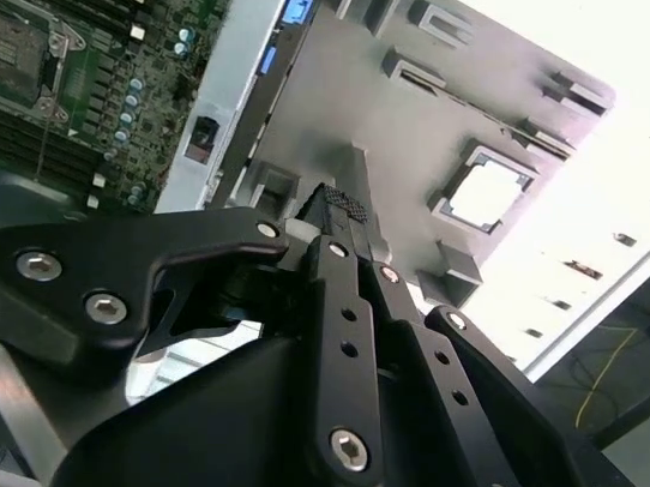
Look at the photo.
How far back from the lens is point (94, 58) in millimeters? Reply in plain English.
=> Seen from the camera, point (94, 58) lies at a depth of 314mm.
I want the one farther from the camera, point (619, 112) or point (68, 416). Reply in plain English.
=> From the camera's viewpoint, the farther of point (619, 112) and point (68, 416) is point (619, 112).
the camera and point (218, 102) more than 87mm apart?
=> yes
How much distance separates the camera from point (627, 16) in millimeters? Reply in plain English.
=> The estimated depth of point (627, 16) from the camera is 322mm.
